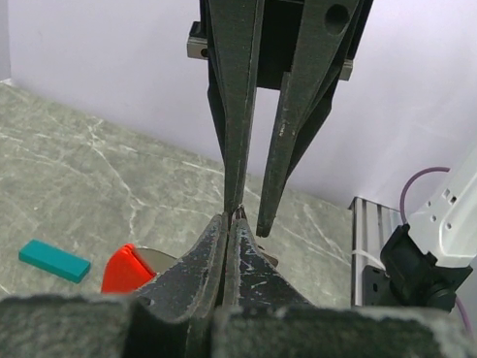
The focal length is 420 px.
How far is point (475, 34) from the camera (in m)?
0.61
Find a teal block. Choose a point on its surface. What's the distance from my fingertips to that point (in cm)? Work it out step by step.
Where the fingertips would meet: at (231, 225), depth: about 14.9 cm
Teal block: at (40, 255), depth: about 47.2 cm
Ahead = object depth - fingertip depth = 47.2 - 14.9 = 32.3 cm
Right of the fingertips: about -23.0 cm
Down from the fingertips: about 7.2 cm
Distance = sqrt(ahead^2 + right^2 + down^2) = sqrt(32.3^2 + (-23.0)^2 + 7.2^2) = 40.3 cm
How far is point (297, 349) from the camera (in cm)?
3.2
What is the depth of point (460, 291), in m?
0.64
